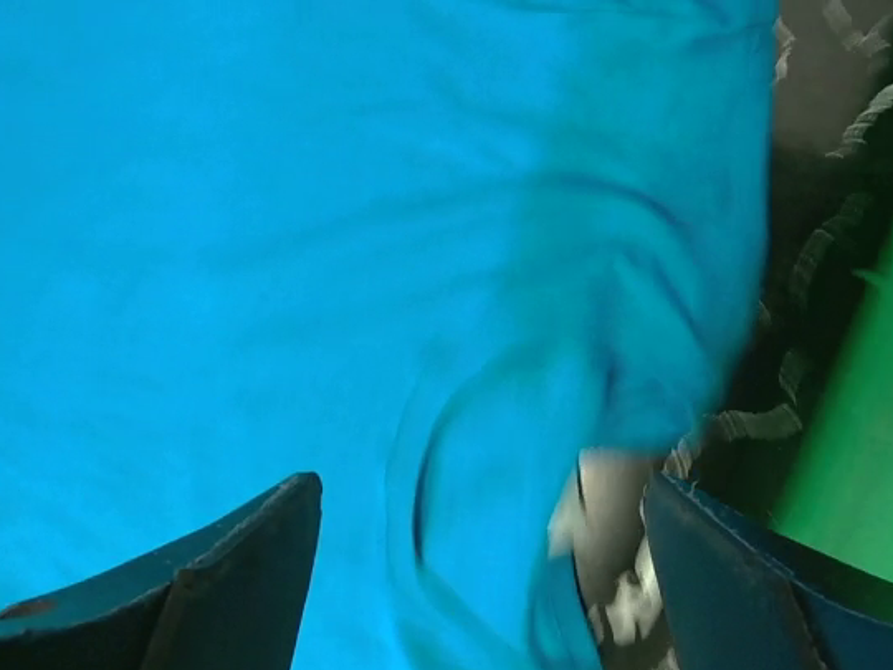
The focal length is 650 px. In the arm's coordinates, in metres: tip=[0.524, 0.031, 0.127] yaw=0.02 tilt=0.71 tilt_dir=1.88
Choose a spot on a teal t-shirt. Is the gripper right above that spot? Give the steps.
Teal t-shirt: at (405, 248)
Where the gripper would land: (555, 393)
Error right in the picture ≈ -0.062 m
Error up in the picture ≈ 0.059 m
Picture right, in the arm's axes = (cos(yaw), sin(yaw)) = (cos(0.02), sin(0.02)) = (1.000, 0.020)
Picture up, in the arm's axes = (-sin(yaw), cos(yaw)) = (-0.020, 1.000)
Move = error right × picture right + error up × picture up = -0.062 × (1.000, 0.020) + 0.059 × (-0.020, 1.000) = (-0.063, 0.058) m
Goal = tip + move = (0.524, 0.031) + (-0.063, 0.058) = (0.461, 0.089) m
Distance to move = √((-0.063)² + 0.058²) = 0.086 m
Lined up (within 0.02 m)? 0.086 ≥ 0.02, so no
